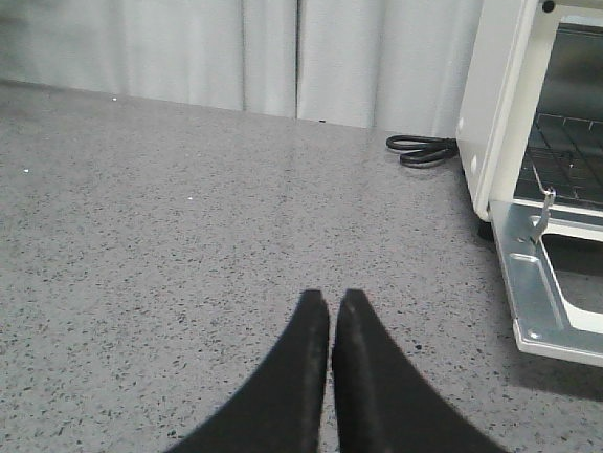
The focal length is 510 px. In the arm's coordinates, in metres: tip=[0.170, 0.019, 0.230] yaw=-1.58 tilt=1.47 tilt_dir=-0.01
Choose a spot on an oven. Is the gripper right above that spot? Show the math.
Oven: pixel (504, 107)
Going straight down, the gripper lands: below the picture
Error right in the picture ≈ 0.127 m
Error up in the picture ≈ 0.266 m
Picture right, in the arm's axes = (cos(yaw), sin(yaw)) = (cos(-1.58), sin(-1.58)) = (-0.009, -1.000)
Picture up, in the arm's axes = (-sin(yaw), cos(yaw)) = (1.000, -0.009)
Move = error right * picture right + error up * picture up = 0.127 * (-0.009, -1.000) + 0.266 * (1.000, -0.009) = (0.265, -0.129) m
New position = tip + move = (0.170, 0.019) + (0.265, -0.129) = (0.435, -0.110) m
Length of the move = sqrt(0.265^2 + (-0.129)^2) = 0.295 m
Lined up (within 0.02 m)? 0.295 >= 0.02, so no
